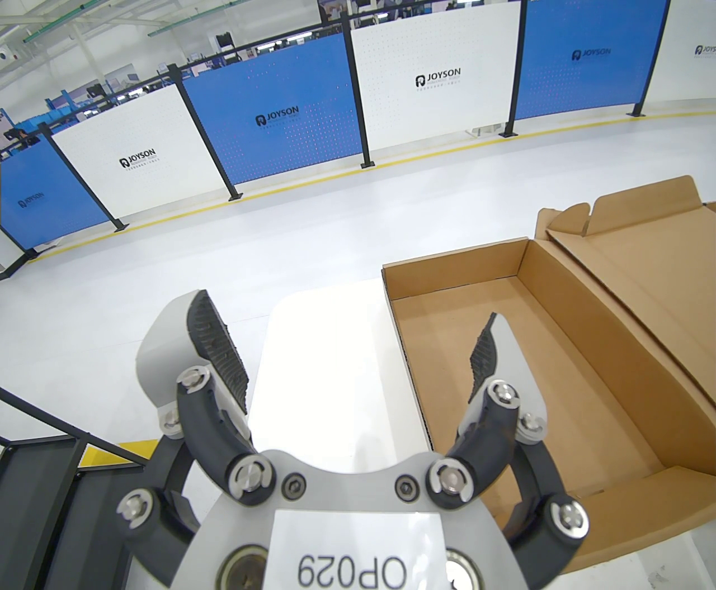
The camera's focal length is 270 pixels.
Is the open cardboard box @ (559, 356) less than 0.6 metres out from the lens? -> Yes.
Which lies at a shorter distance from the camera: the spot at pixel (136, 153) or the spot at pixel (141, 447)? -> The spot at pixel (141, 447).
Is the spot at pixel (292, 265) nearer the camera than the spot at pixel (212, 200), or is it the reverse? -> The spot at pixel (292, 265).
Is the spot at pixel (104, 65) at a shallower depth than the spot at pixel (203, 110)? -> No.
